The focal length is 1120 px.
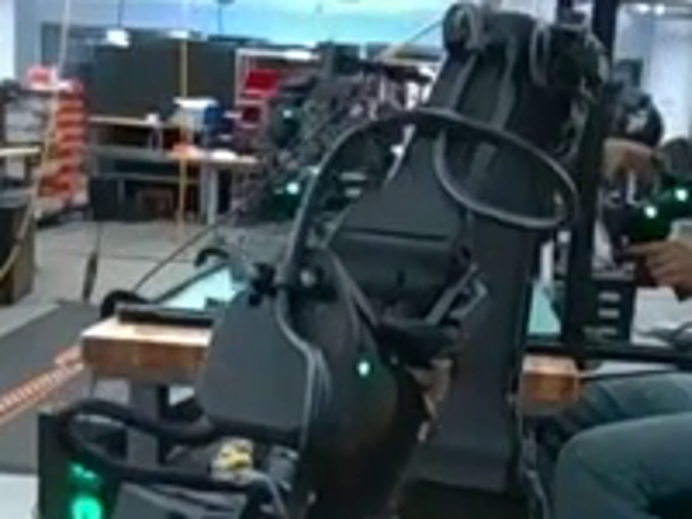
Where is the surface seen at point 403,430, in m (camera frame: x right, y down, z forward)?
(0.023, 0.068, 0.437)

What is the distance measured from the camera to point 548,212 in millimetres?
536

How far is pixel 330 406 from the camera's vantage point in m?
0.425

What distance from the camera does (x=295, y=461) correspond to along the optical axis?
0.430 m

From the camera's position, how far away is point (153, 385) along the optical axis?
5.877 feet

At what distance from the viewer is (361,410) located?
42.8 centimetres

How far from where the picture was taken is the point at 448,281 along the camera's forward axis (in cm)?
46.2

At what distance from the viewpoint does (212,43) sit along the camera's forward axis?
18.524ft

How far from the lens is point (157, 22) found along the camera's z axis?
18.822 ft

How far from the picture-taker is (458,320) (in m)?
0.454
